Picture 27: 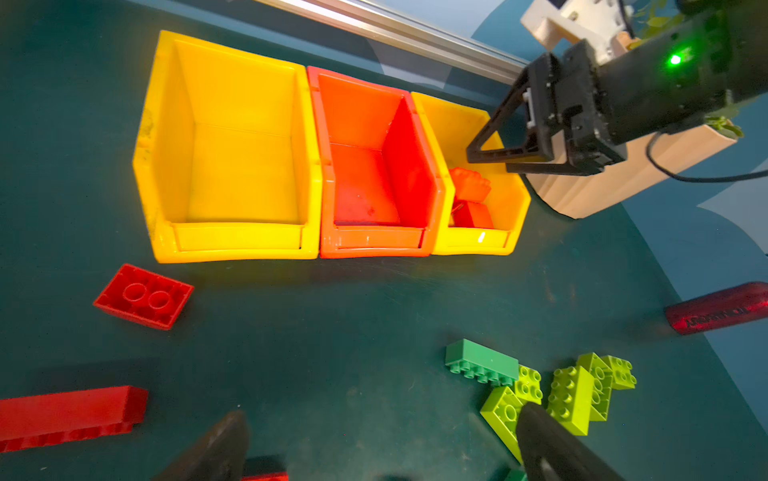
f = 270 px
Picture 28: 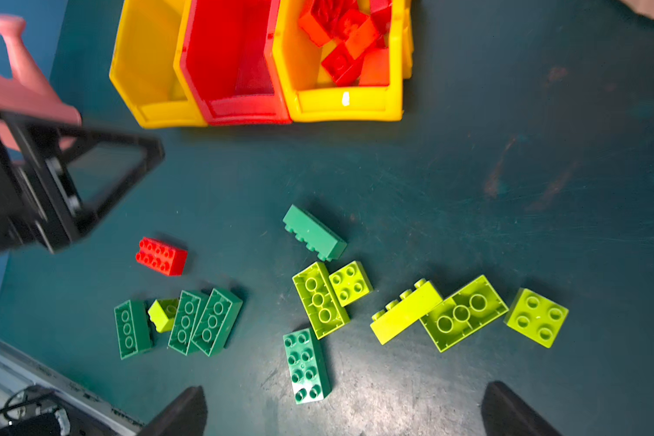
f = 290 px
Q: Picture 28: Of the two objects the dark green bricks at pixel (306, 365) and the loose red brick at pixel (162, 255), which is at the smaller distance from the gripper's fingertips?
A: the dark green bricks
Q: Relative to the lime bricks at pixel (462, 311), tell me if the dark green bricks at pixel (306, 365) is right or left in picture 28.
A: left
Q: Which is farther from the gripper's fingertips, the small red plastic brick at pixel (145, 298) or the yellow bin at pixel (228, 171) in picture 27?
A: the yellow bin
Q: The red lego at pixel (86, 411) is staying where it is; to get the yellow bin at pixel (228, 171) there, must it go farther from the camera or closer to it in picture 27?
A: closer
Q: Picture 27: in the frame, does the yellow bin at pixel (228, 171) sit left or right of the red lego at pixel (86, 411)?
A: right
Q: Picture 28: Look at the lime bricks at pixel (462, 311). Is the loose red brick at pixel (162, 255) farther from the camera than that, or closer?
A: farther
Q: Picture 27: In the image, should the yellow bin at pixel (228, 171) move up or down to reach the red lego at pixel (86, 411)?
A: down
